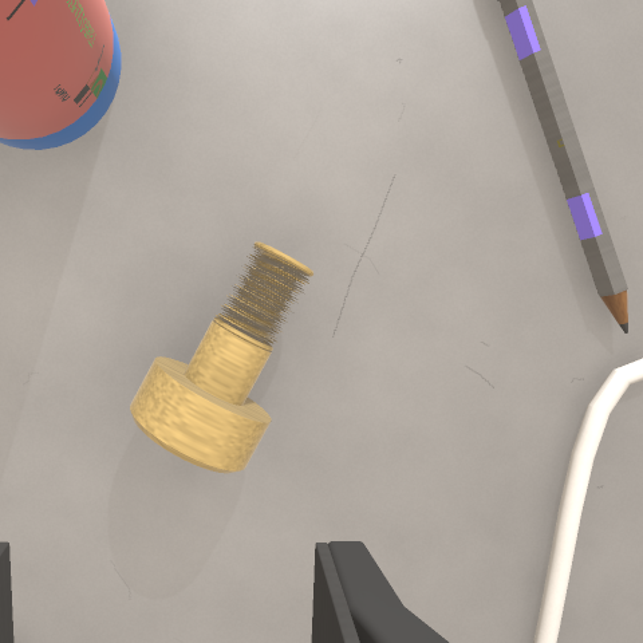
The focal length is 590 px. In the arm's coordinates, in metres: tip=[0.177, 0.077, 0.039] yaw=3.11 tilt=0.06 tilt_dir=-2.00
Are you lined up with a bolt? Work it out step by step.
Bolt: pixel (221, 373)
Spot straight below the gripper: (185, 449)
Gap right in the image ~ 0.011 m
Gap up in the image ~ 0.030 m
Image right, in the arm's axes = (cos(yaw), sin(yaw)) = (cos(3.11), sin(3.11)) = (-1.000, 0.032)
Image up, in the arm's axes = (-sin(yaw), cos(yaw)) = (-0.032, -1.000)
Move = gap right * image right + gap up * image up = 0.011 * (-1.000, 0.032) + 0.030 * (-0.032, -1.000) = (-0.012, -0.030) m
Goal = tip + move = (0.177, 0.077) + (-0.012, -0.030) = (0.165, 0.047) m
Length of the move = sqrt((-0.012)**2 + (-0.030)**2) = 0.032 m
Lined up (within 0.02 m)? 0.032 >= 0.02, so no
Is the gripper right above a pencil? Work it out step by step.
Pencil: pixel (567, 156)
Spot straight below the gripper: (185, 449)
Gap right in the image ~ 0.116 m
Gap up in the image ~ 0.095 m
Image right, in the arm's axes = (cos(yaw), sin(yaw)) = (cos(3.11), sin(3.11)) = (-1.000, 0.032)
Image up, in the arm's axes = (-sin(yaw), cos(yaw)) = (-0.032, -1.000)
Move = gap right * image right + gap up * image up = 0.116 * (-1.000, 0.032) + 0.095 * (-0.032, -1.000) = (-0.119, -0.091) m
Goal = tip + move = (0.177, 0.077) + (-0.119, -0.091) = (0.058, -0.014) m
Length of the move = sqrt((-0.119)**2 + (-0.091)**2) = 0.150 m
Lined up (within 0.02 m)? 0.150 >= 0.02, so no
